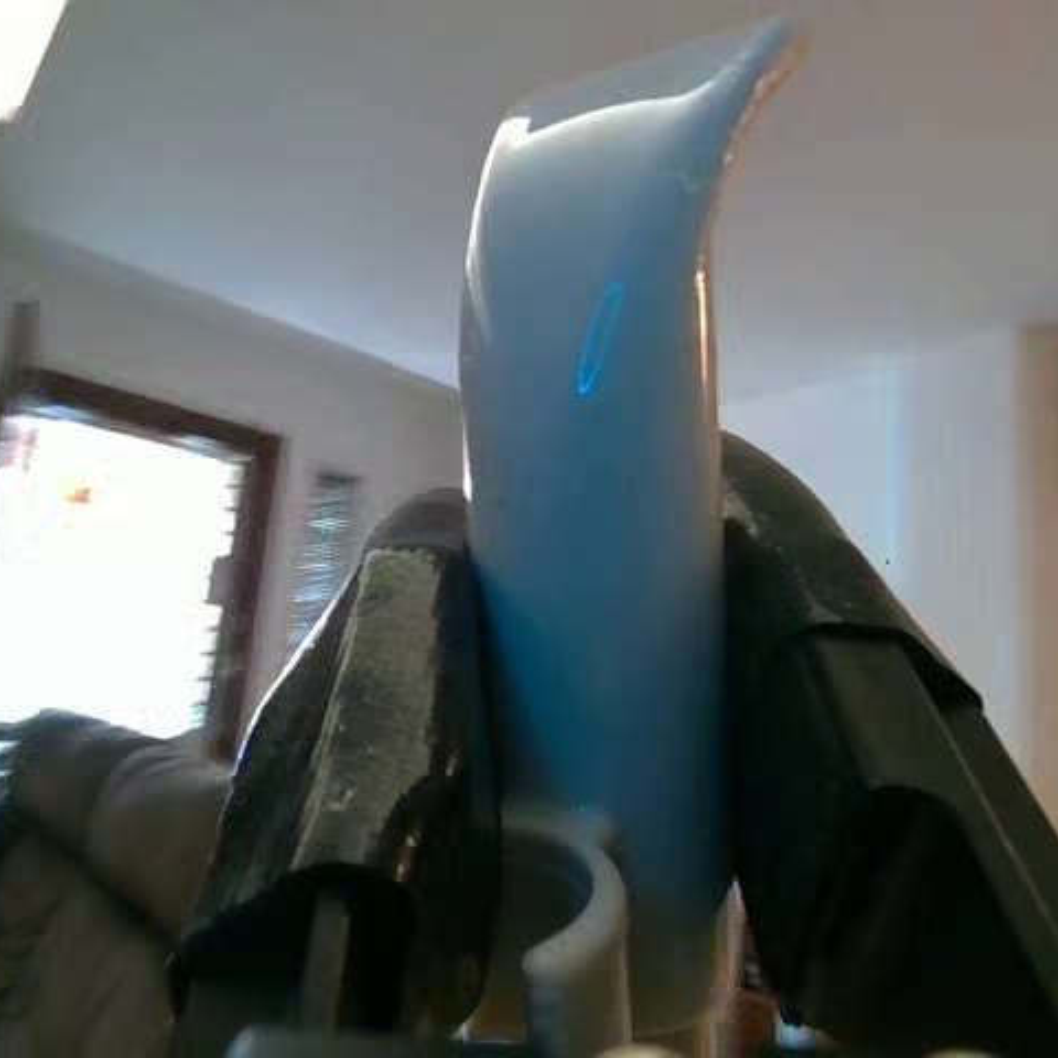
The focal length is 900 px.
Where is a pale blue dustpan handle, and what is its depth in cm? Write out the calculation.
Position in the image: (607, 441)
Opposite edges: (470, 508), (722, 527)
Span in pixels = √((722 - 470)² + (527 - 508)²) = 253 px
True span ≈ 1.9 cm
Depth = focal length · true span / span in pixels = 900 · 1.9 / 253 = 6.8 cm
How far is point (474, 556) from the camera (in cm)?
7.1
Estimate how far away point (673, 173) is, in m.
0.064
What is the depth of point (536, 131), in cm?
7.5
